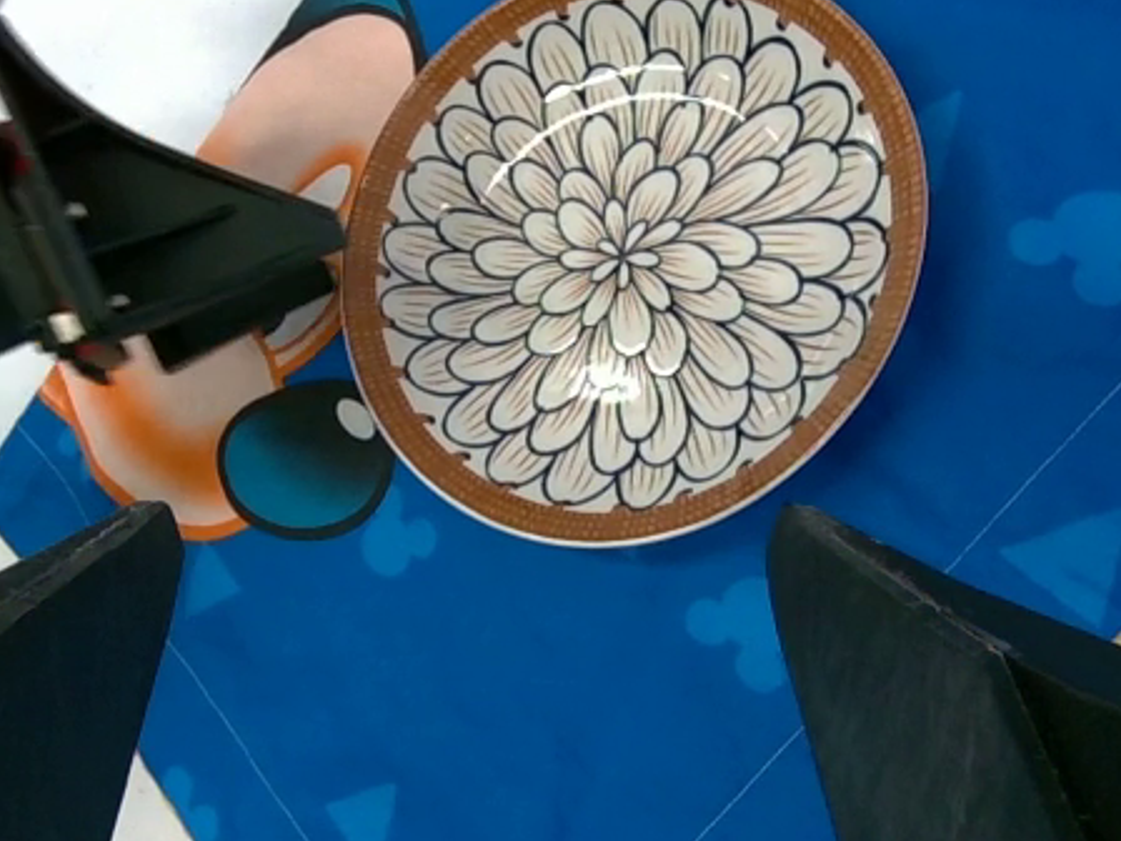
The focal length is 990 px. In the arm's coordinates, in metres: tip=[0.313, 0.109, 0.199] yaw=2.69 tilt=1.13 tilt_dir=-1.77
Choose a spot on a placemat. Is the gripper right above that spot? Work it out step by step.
Placemat: pixel (461, 754)
Where the gripper would land: (761, 560)
Error right in the image ≈ -0.111 m
Error up in the image ≈ -0.067 m
Image right, in the arm's axes = (cos(yaw), sin(yaw)) = (cos(2.69), sin(2.69)) = (-0.900, 0.436)
Image up, in the arm's axes = (-sin(yaw), cos(yaw)) = (-0.436, -0.900)
Move = error right × image right + error up × image up = -0.111 × (-0.900, 0.436) + (-0.067) × (-0.436, -0.900) = (0.129, 0.012) m
New position = tip + move = (0.313, 0.109) + (0.129, 0.012) = (0.442, 0.121) m
Distance to move = √(0.129² + 0.012²) = 0.130 m
Lined up (within 0.02 m)? 0.130 ≥ 0.02, so no
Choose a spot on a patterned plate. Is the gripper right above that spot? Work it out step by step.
Patterned plate: pixel (639, 234)
Where the gripper would land: (761, 560)
Error right in the image ≈ -0.034 m
Error up in the image ≈ 0.114 m
Image right, in the arm's axes = (cos(yaw), sin(yaw)) = (cos(2.69), sin(2.69)) = (-0.900, 0.436)
Image up, in the arm's axes = (-sin(yaw), cos(yaw)) = (-0.436, -0.900)
Move = error right × image right + error up × image up = -0.034 × (-0.900, 0.436) + 0.114 × (-0.436, -0.900) = (-0.019, -0.117) m
New position = tip + move = (0.313, 0.109) + (-0.019, -0.117) = (0.294, -0.008) m
Distance to move = √((-0.019)² + (-0.117)²) = 0.119 m
Lined up (within 0.02 m)? 0.119 ≥ 0.02, so no
